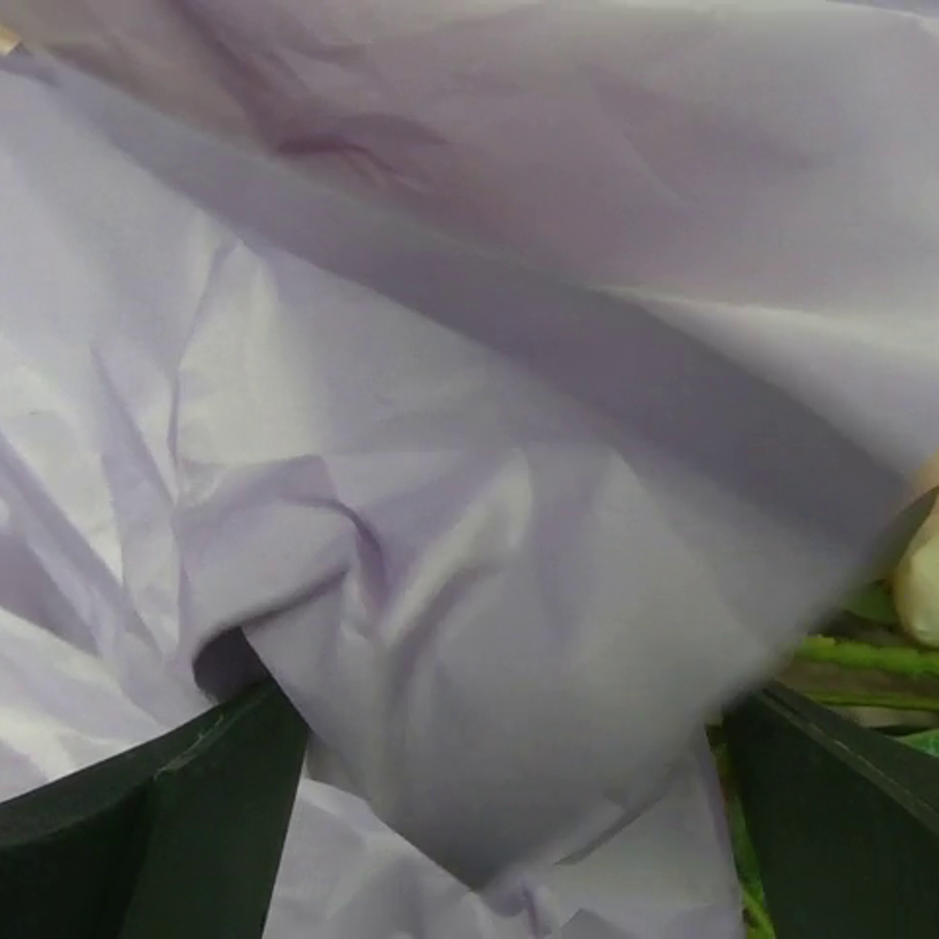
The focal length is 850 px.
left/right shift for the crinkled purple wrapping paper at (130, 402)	6.9 cm left
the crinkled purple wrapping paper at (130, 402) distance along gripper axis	3.9 cm
